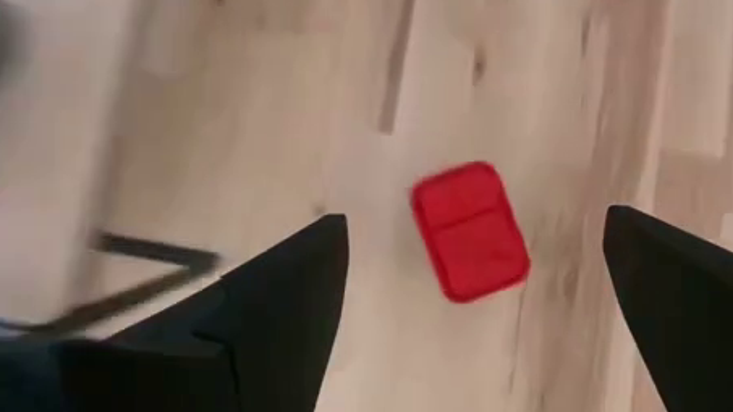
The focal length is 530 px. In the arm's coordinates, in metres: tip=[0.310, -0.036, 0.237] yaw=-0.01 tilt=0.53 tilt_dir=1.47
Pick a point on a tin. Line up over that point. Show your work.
Tin: pixel (470, 248)
Going straight down, the gripper lands at: (431, 241)
Error right in the picture: about 0.019 m
Error up in the picture: about -0.003 m
Picture right, in the arm's axes = (cos(yaw), sin(yaw)) = (cos(-0.01), sin(-0.01)) = (1.000, -0.010)
Picture up, in the arm's axes = (-sin(yaw), cos(yaw)) = (0.010, 1.000)
Move = error right * picture right + error up * picture up = 0.019 * (1.000, -0.010) + (-0.003) * (0.010, 1.000) = (0.019, -0.003) m
New position = tip + move = (0.310, -0.036) + (0.019, -0.003) = (0.329, -0.039) m
Distance to move = sqrt(0.019^2 + (-0.003)^2) = 0.019 m
Lined up before moving (within 0.02 m)? 0.019 < 0.02, so yes
